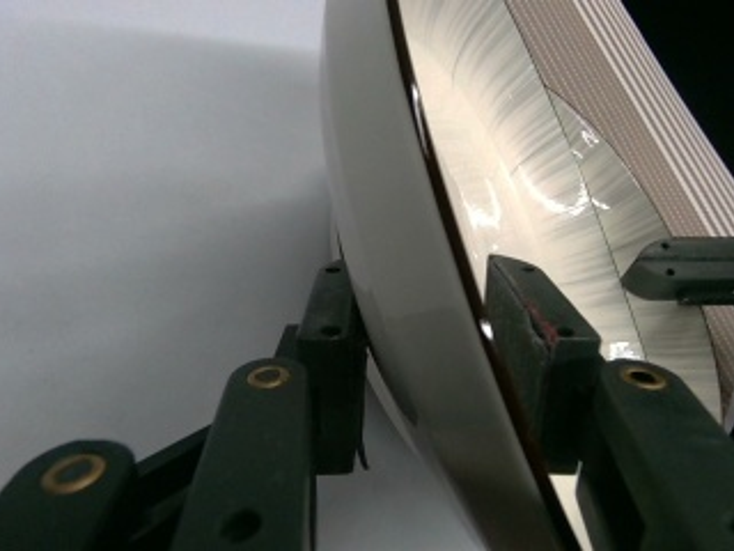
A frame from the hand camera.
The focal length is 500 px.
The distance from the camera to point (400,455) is 14.9 centimetres.
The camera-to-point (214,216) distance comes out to 14.6 centimetres.
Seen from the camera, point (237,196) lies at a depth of 15.3 centimetres.
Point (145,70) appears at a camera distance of 15.3 centimetres.
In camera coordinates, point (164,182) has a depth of 14.1 centimetres.
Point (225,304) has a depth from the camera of 13.7 centimetres.
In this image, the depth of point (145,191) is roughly 13.7 centimetres.
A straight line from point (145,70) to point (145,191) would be 4.4 centimetres long.
